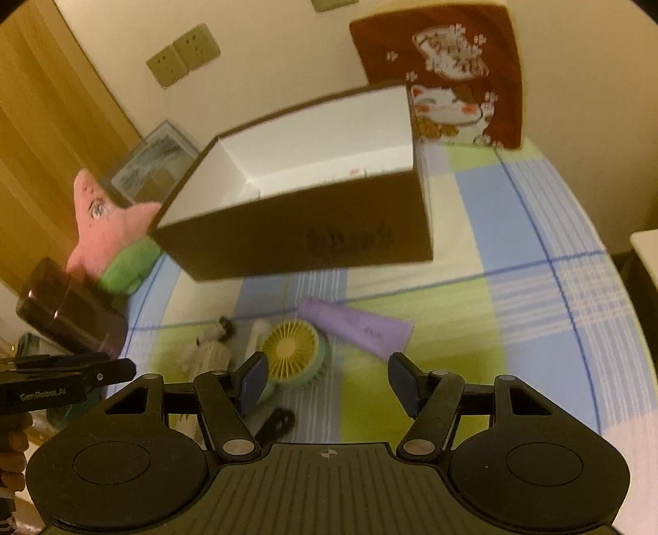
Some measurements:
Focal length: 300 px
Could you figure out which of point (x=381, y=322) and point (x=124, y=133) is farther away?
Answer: point (x=124, y=133)
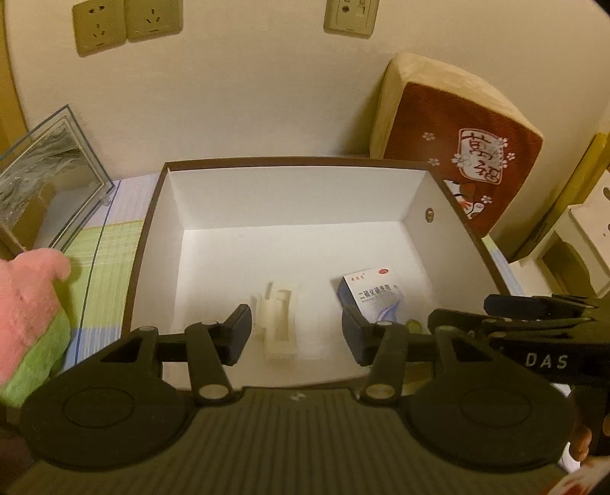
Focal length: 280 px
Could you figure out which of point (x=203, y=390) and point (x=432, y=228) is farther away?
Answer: point (x=432, y=228)
